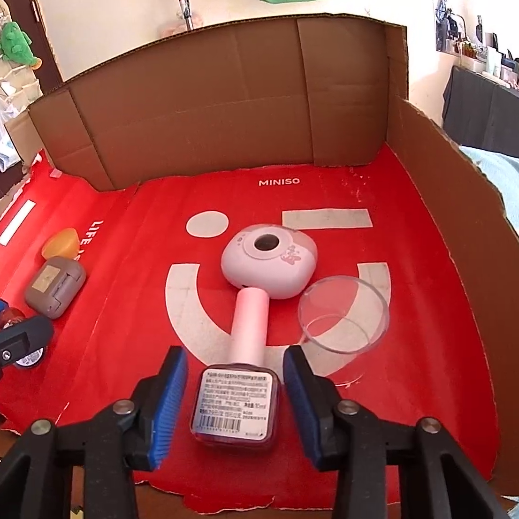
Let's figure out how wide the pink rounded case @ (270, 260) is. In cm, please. 5.1
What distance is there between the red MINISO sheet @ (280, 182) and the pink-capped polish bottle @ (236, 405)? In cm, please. 18.8
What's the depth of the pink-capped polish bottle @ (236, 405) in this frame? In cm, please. 10.5
